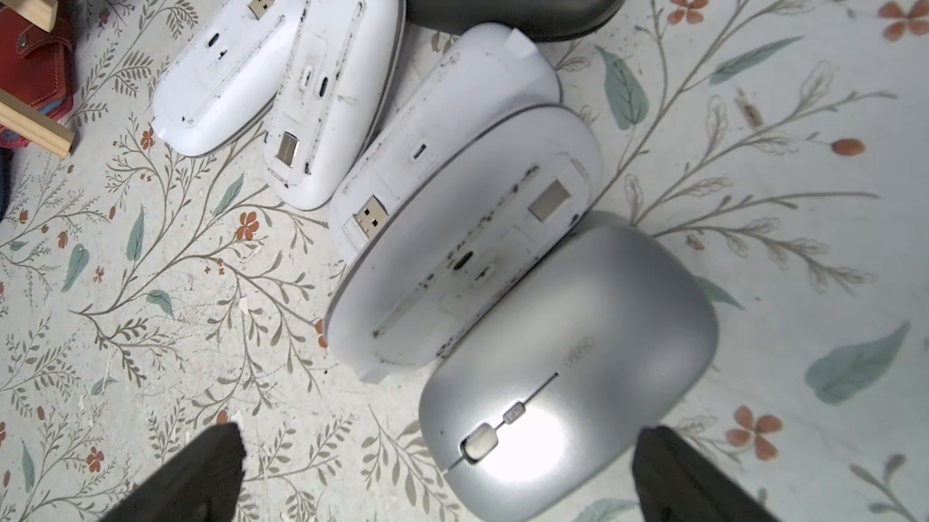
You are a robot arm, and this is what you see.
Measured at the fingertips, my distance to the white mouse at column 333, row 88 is 14 centimeters.
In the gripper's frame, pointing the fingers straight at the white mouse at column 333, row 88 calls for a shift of 5 centimeters to the left and 5 centimeters up.
